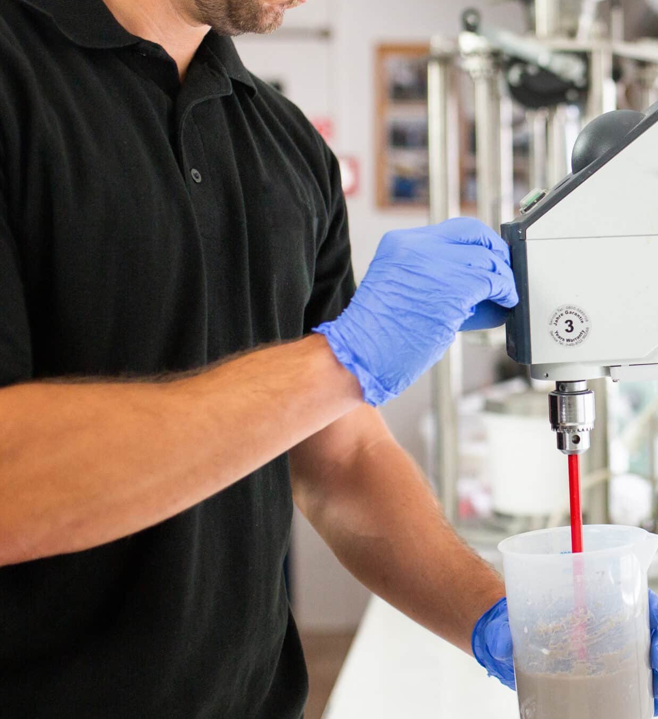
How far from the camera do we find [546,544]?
91cm

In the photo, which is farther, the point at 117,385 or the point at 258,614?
the point at 258,614

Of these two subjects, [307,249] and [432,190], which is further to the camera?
[432,190]

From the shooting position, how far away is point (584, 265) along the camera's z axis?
0.80 m

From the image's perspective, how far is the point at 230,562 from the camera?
3.30 feet

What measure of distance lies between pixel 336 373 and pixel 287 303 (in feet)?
1.09

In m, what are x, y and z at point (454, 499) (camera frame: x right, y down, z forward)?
(0.34, 0.37, 2.62)

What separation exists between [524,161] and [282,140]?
11.9 ft

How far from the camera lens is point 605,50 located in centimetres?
235

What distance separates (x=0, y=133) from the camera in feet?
2.71

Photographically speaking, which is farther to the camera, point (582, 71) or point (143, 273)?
point (582, 71)

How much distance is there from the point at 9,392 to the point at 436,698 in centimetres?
123

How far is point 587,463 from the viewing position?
102 inches

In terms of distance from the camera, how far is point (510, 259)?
2.77 ft

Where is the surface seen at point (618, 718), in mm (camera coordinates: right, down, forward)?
(254, 314, 851)

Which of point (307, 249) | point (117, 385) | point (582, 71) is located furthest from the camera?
point (582, 71)

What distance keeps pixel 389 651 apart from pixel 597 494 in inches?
30.2

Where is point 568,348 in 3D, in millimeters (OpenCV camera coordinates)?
(198, -9, 809)

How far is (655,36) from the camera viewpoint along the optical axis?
4.83 metres

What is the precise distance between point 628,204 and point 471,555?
50 cm

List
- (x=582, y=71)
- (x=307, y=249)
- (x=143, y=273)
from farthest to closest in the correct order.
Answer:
(x=582, y=71)
(x=307, y=249)
(x=143, y=273)

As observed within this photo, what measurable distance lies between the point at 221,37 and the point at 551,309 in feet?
1.78

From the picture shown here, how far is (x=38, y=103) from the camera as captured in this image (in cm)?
86
